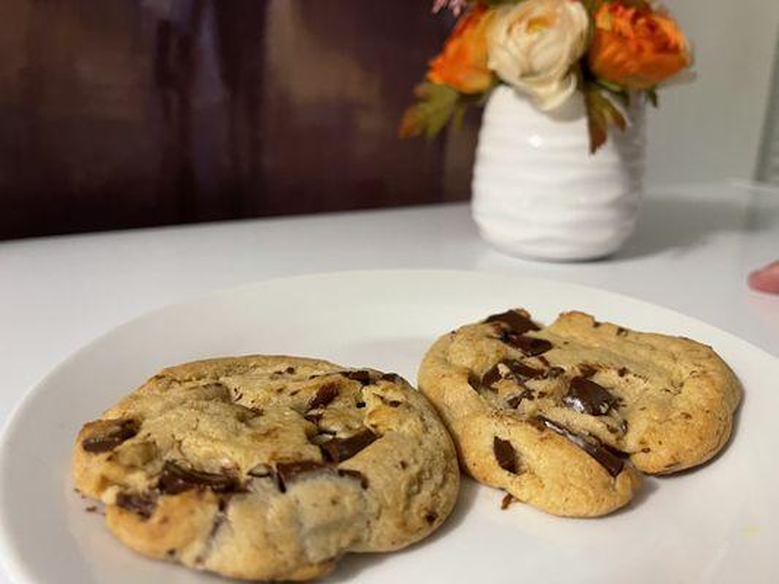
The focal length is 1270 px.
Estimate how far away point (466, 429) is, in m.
0.401
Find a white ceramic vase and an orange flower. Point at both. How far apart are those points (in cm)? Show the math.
White ceramic vase: at (554, 180), depth ~ 54.9 cm
Orange flower: at (465, 56), depth ~ 54.1 cm
Gap in the image plane ~ 6.5 cm
Depth gap = 54.9 - 54.1 = 0.8 cm
Distance = sqrt(gap in the image plane**2 + depth gap**2) = sqrt(6.5**2 + 0.8**2) = 6.5 cm
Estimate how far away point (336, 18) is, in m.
0.607
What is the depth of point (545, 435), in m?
0.392
